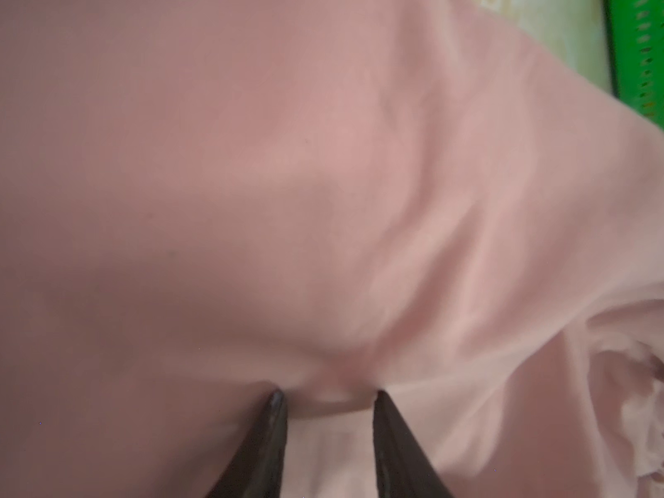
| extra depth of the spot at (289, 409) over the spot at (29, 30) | 3.4 cm |
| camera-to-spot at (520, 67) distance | 12.2 cm |
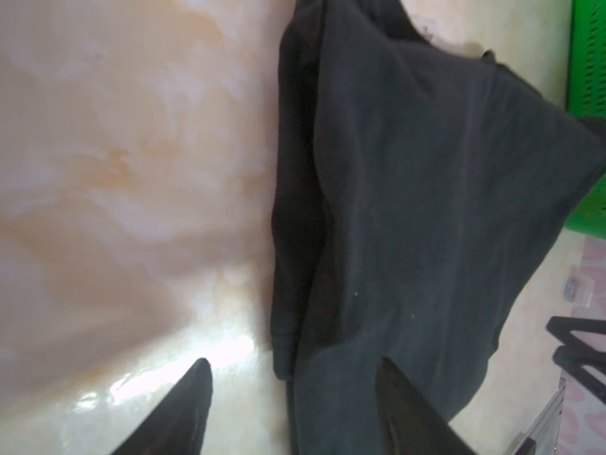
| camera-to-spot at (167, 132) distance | 9.6 cm |
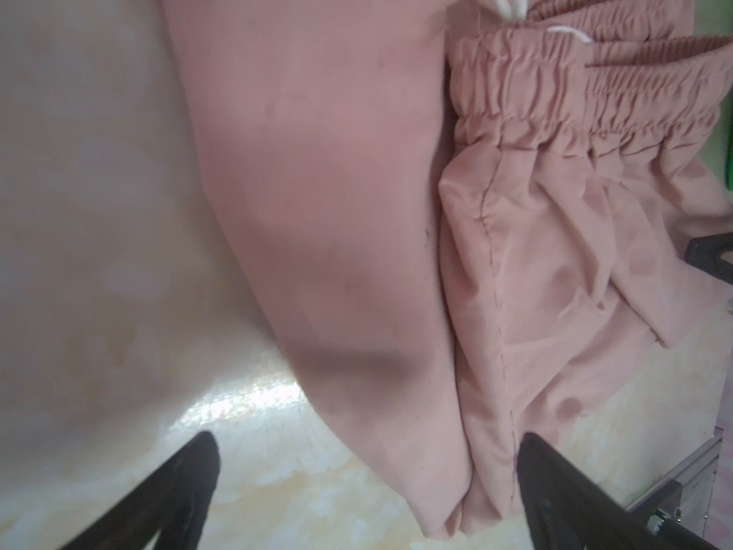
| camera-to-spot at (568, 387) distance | 19.3 cm |
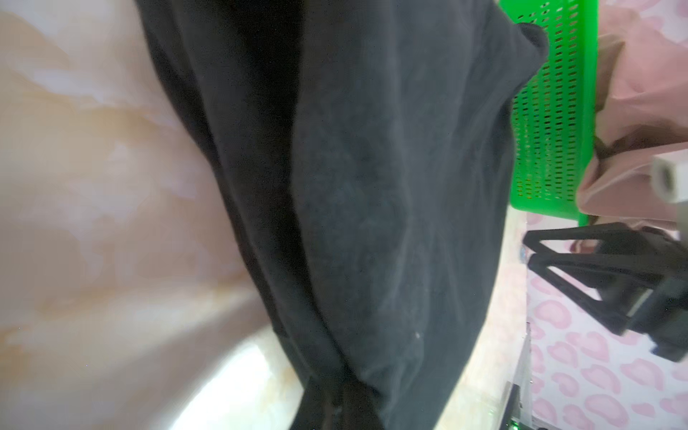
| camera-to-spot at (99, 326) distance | 6.8 cm |
